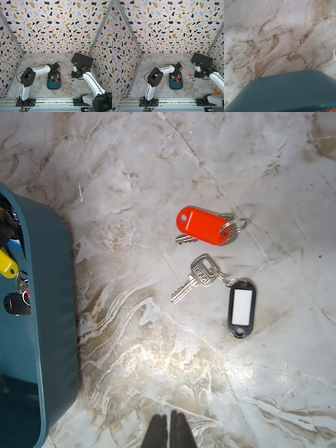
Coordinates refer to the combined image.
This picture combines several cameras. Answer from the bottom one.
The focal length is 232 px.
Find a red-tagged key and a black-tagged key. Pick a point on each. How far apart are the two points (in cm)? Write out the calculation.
Red-tagged key: at (202, 226), depth: about 20.0 cm
Black-tagged key: at (241, 307), depth: about 20.2 cm
Difference in the image plane: about 7.4 cm
Depth difference = 20.2 - 20.0 = 0.2 cm
Straight-line distance = sqrt(difference in the image plane^2 + depth difference^2) = sqrt(7.4^2 + 0.2^2) = 7.4 cm
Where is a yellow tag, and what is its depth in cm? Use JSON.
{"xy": [4, 262], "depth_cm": 26.7}
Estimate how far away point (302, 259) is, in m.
0.184
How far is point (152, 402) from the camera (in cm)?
24.8
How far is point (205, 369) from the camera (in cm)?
22.4
